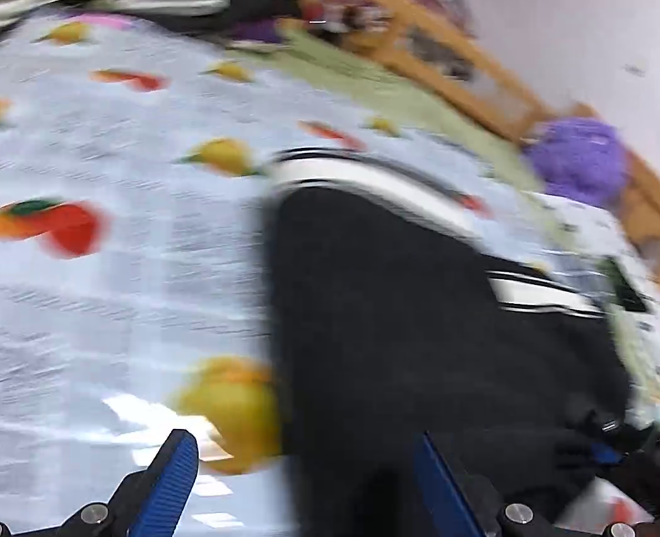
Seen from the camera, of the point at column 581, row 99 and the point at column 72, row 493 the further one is the point at column 581, row 99.
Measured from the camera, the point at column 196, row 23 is 0.520 metres away.
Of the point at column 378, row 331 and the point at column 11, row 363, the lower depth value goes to the point at column 11, row 363.
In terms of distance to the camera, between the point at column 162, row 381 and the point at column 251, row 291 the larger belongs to the point at column 251, row 291.
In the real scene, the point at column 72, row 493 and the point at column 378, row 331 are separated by 0.187 metres, point to point.
